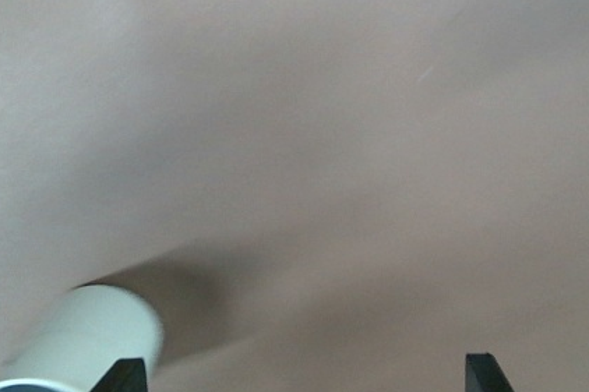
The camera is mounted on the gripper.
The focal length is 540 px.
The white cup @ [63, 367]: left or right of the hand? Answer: left
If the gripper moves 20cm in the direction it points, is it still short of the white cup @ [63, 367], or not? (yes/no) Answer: no
